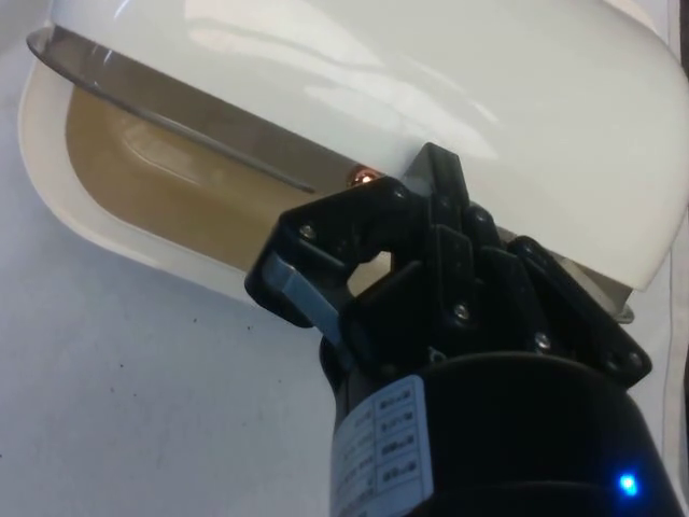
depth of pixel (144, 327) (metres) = 0.549
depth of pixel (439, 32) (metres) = 0.271
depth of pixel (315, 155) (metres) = 0.272
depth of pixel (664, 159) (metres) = 0.295
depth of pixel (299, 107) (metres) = 0.264
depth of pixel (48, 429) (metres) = 0.570
